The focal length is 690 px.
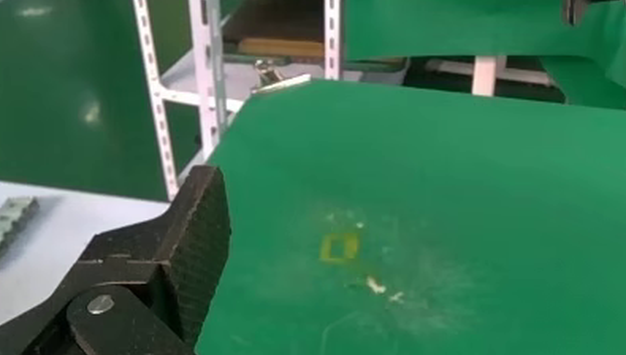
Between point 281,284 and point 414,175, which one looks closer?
point 281,284

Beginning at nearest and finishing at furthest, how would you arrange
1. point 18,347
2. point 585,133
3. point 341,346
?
point 18,347 < point 341,346 < point 585,133

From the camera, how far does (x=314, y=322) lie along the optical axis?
0.532 m

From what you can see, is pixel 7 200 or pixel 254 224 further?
pixel 7 200

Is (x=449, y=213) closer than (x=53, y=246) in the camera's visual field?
Yes

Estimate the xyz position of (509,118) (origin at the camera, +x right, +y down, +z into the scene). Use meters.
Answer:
(0.224, -0.067, 0.762)

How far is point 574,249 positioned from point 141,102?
6.832ft

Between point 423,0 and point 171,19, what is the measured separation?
167.5 cm

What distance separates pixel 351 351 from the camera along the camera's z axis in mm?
509

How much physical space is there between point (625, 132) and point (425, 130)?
227 millimetres

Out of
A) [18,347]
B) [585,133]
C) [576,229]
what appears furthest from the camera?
[585,133]

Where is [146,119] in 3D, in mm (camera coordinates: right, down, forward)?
(-548, -197, 2388)

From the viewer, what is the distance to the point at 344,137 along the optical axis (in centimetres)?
73.5

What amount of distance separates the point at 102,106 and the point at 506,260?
82.36 inches

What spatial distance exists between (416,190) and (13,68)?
238.3cm

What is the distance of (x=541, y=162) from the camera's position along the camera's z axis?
0.692 m

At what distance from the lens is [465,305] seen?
540 millimetres

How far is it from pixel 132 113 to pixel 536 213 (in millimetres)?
1990

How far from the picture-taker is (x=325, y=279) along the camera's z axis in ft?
1.864

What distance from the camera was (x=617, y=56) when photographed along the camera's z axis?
4.222 ft

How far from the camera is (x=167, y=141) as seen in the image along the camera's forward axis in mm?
1855

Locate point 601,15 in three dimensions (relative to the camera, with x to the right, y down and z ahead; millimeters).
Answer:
(576, -324, 1304)

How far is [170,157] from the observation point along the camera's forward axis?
6.141 ft
